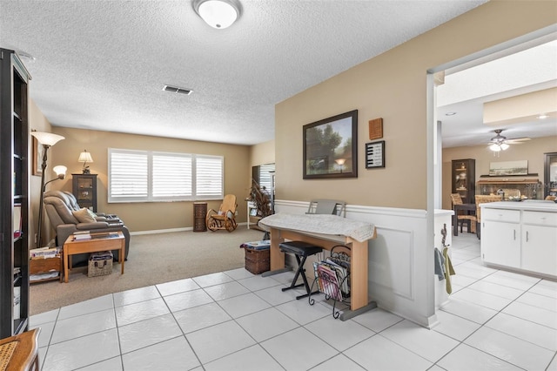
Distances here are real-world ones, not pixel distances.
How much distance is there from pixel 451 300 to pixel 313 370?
6.29 feet

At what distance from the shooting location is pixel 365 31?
2.30 meters

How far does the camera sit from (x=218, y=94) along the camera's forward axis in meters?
3.87

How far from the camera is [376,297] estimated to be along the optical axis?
2.72 meters

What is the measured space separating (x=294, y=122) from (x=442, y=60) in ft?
6.79

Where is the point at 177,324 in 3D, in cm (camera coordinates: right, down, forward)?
(-91, 124, 235)

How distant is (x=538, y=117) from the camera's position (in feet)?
13.1

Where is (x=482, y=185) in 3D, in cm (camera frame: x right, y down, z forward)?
(634, -1, 818)

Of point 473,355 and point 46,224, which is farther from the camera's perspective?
point 46,224

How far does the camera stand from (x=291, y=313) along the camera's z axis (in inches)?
101

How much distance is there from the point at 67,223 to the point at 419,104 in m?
4.95

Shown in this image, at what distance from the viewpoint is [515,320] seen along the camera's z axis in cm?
238

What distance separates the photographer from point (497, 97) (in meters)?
3.86

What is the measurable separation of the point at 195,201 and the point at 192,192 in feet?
0.94

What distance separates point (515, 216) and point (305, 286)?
3195mm

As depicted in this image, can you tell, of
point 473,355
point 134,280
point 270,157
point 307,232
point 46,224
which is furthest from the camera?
point 270,157

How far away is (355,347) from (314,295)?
1.03 meters

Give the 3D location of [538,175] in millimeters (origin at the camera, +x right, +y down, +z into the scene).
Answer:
(6965, -268, 7059)

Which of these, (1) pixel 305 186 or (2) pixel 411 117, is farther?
(1) pixel 305 186

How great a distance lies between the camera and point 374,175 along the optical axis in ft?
9.03

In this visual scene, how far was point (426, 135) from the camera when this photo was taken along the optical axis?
2301mm

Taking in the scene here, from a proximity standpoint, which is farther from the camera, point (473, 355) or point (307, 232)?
point (307, 232)

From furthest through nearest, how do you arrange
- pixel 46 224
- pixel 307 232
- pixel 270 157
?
1. pixel 270 157
2. pixel 46 224
3. pixel 307 232
